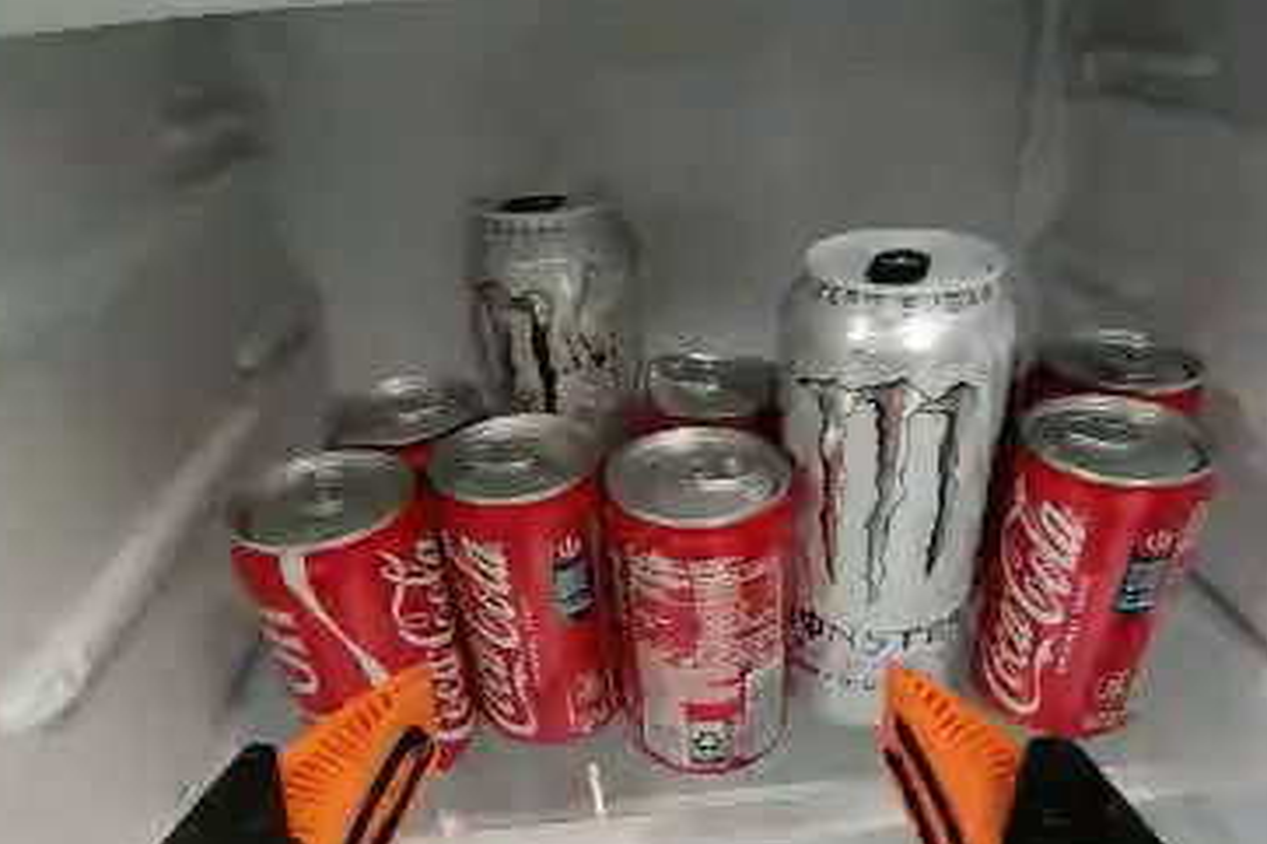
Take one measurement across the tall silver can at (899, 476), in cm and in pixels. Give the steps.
True size ≈ 5.4 cm
Endpoints: (799, 476), (988, 476)
Size in pixels = 988 - 799 = 189 px
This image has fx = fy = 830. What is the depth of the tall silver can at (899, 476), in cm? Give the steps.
Depth = focal length * true size / size in pixels = 830 * 5.4 / 189 = 23.7 cm
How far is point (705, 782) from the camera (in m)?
0.27
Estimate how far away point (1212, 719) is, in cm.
28.5
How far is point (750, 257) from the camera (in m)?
0.46
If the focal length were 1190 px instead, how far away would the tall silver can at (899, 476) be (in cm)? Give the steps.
Depth = focal length * true size / size in pixels = 1190 * 5.4 / 189 = 34.0 cm
